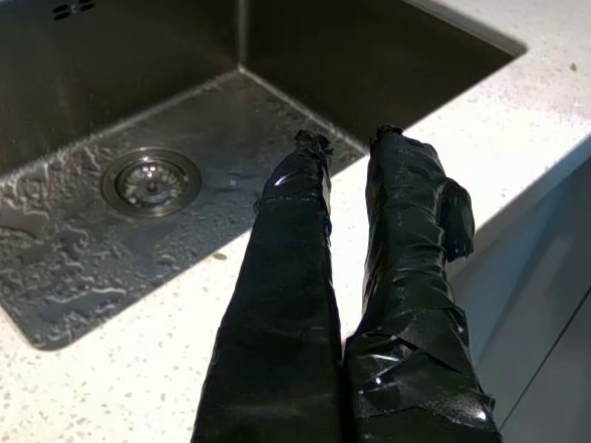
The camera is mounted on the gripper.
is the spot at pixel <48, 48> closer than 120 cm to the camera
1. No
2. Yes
2
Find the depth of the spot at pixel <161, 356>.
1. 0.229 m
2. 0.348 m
2
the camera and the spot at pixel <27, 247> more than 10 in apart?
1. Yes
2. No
1
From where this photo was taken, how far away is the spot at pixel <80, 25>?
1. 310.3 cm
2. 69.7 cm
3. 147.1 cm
2
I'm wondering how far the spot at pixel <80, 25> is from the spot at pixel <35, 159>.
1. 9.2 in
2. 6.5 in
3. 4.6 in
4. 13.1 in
2
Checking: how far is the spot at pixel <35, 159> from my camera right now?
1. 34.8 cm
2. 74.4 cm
2
